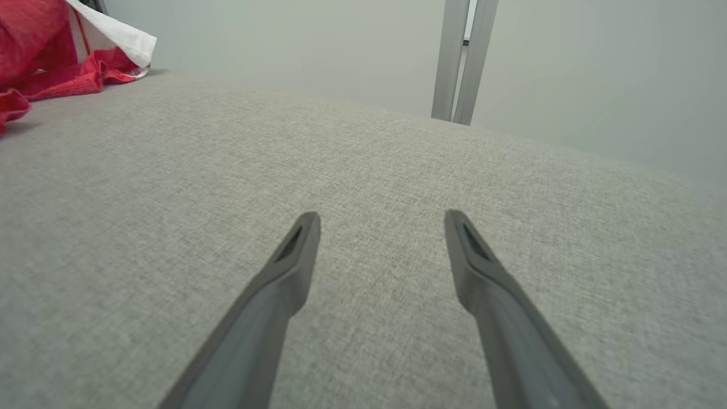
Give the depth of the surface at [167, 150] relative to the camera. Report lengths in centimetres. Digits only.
21.1
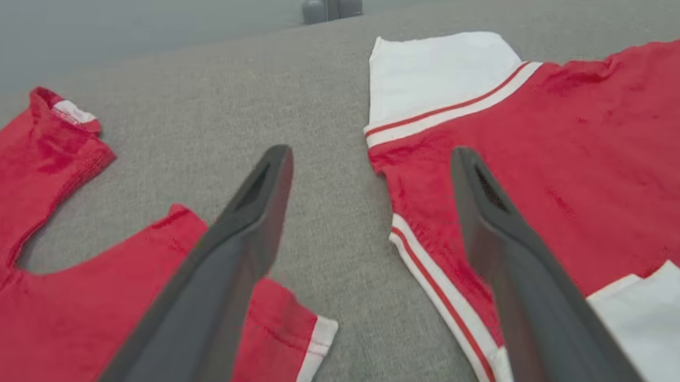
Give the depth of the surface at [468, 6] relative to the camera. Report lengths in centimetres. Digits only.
39.3
